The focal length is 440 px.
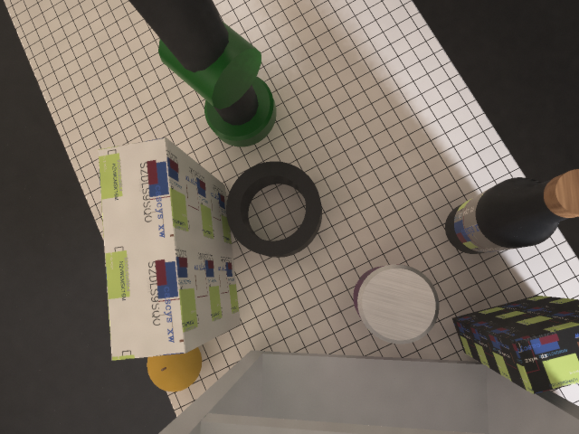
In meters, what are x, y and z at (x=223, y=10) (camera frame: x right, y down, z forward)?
(-0.090, -0.282, 0.596)

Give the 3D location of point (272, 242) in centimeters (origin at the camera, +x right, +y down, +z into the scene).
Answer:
(-2.0, 2.9, 50.0)

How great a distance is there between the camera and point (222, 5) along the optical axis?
59.7 cm

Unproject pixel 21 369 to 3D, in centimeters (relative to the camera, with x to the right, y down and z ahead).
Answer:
(-86.3, 49.1, 135.7)

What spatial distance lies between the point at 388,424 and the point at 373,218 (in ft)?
0.760

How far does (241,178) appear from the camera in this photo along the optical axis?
51.3 centimetres

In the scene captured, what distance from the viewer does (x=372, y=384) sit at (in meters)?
0.500

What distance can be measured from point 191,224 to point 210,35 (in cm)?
16.2

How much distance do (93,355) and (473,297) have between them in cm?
121.3

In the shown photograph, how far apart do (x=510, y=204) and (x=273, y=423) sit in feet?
0.814

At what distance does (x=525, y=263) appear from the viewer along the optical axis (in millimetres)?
517

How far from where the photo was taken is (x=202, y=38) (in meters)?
0.344

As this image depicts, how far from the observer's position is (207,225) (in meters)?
0.452

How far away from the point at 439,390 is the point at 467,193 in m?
0.225

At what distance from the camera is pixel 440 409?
0.490 m

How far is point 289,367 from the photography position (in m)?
0.511

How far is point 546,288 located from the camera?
20.13 inches

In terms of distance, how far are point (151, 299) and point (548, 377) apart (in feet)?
0.996
